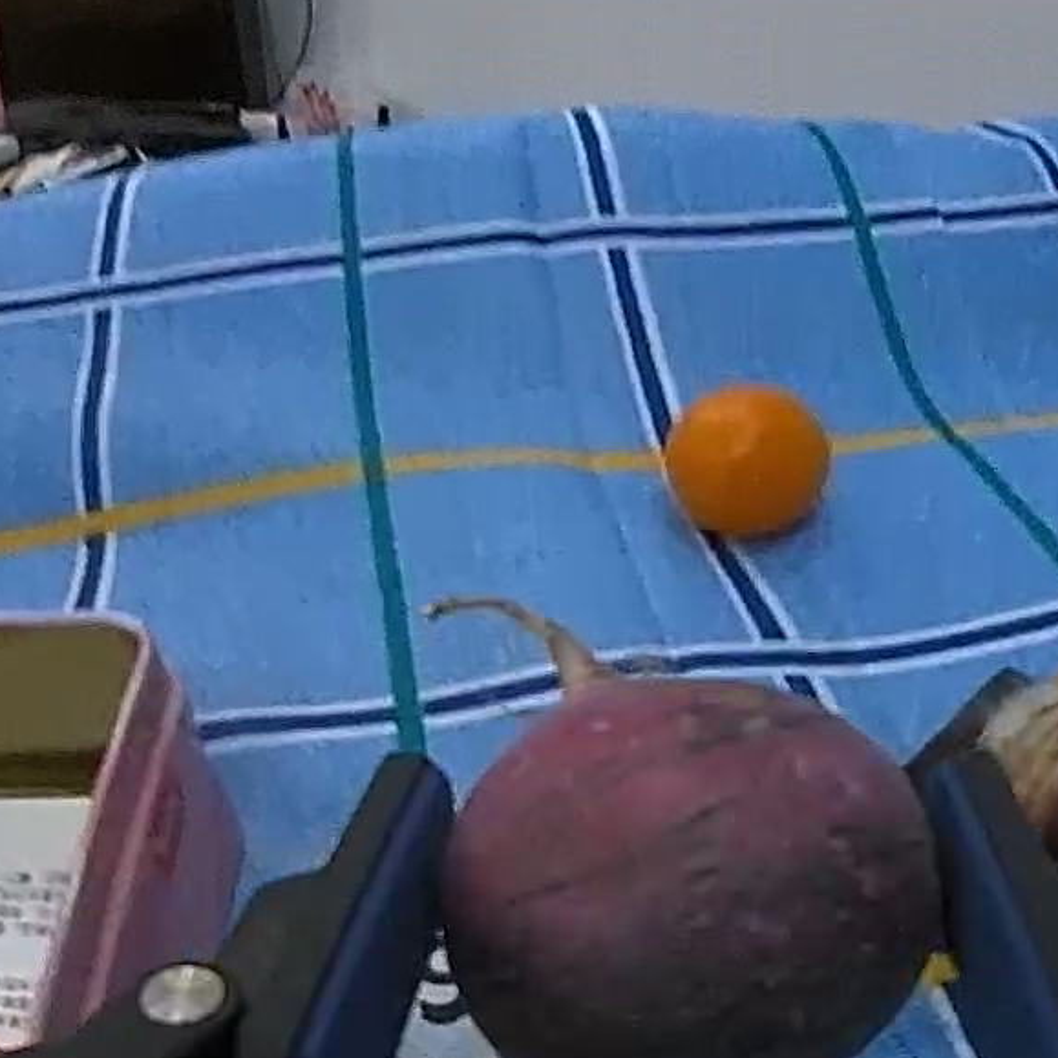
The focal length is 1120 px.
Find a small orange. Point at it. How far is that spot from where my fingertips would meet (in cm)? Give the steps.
Where the fingertips would meet: pixel (686, 785), depth: about 13.1 cm
Small orange: pixel (744, 459), depth: about 25.8 cm
Forward = object depth - fingertip depth = 25.8 - 13.1 = 12.7 cm
Right of the fingertips: about 1.3 cm
Down from the fingertips: about -4.3 cm
Distance = sqrt(forward^2 + right^2 + down^2) = sqrt(12.7^2 + 1.3^2 + (-4.3)^2) = 13.5 cm
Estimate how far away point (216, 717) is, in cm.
21.4
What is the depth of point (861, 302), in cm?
33.2
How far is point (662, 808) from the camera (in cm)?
9.6
